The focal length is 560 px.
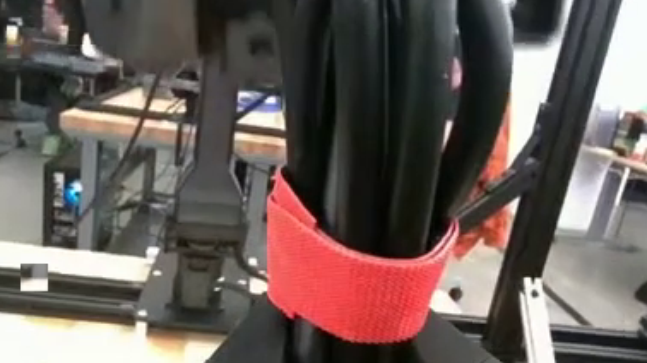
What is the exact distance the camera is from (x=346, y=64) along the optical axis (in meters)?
0.065

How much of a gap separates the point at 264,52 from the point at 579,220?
4396 millimetres

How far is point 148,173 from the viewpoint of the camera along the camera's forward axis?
285.7 centimetres

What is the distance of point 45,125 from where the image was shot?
4146 millimetres

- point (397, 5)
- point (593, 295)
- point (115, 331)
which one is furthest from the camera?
point (593, 295)

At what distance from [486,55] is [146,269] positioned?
0.708 meters

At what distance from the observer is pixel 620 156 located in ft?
12.029

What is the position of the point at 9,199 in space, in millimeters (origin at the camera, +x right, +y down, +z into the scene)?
(-1800, 99, 3015)

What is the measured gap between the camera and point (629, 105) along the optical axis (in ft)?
12.805

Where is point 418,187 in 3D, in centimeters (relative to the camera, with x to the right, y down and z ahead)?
(1.1, 0.1, 7.0)

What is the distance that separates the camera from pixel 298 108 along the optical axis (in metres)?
0.074

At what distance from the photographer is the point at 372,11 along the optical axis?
63mm

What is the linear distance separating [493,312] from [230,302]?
1.020ft

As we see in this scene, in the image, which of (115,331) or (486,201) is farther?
(486,201)

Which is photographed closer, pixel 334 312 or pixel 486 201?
pixel 334 312

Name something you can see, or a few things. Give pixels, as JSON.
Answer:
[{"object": "red tie", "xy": [356, 271]}, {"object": "bundled black USB-C cable", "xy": [379, 130]}]

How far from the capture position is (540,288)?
63.6cm

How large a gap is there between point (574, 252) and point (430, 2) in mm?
4383
